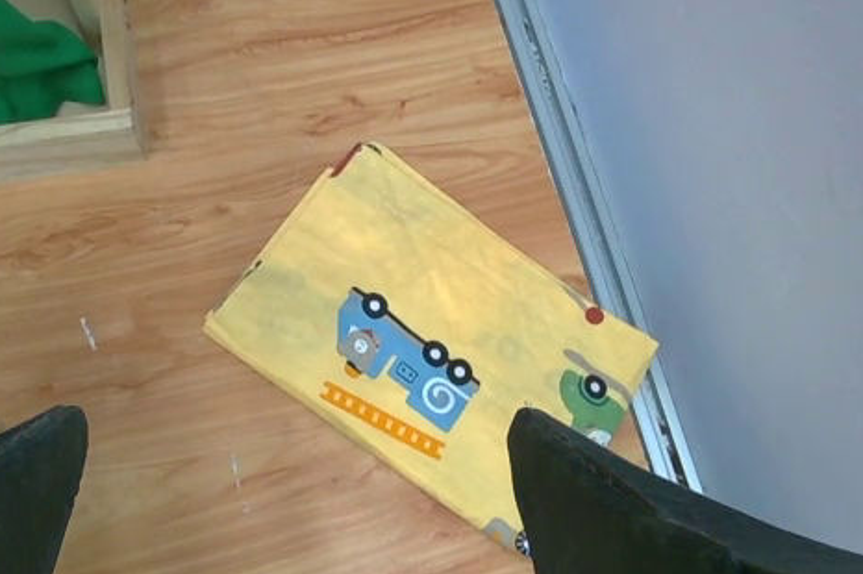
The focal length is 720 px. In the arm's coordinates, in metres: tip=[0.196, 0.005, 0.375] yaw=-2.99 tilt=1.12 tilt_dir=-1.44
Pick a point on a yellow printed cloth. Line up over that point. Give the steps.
Yellow printed cloth: pixel (382, 310)
Going straight down, the gripper lands at: (292, 496)
Gap right in the image ~ 0.063 m
Gap up in the image ~ 0.131 m
Image right, in the arm's axes = (cos(yaw), sin(yaw)) = (cos(-2.99), sin(-2.99)) = (-0.989, -0.151)
Image up, in the arm's axes = (-sin(yaw), cos(yaw)) = (0.151, -0.989)
Move = gap right * image right + gap up * image up = 0.063 * (-0.989, -0.151) + 0.131 * (0.151, -0.989) = (-0.043, -0.139) m
Goal = tip + move = (0.196, 0.005) + (-0.043, -0.139) = (0.153, -0.134) m
Distance to move = sqrt((-0.043)**2 + (-0.139)**2) = 0.145 m
Lined up before moving (within 0.02 m)? 0.145 >= 0.02, so no
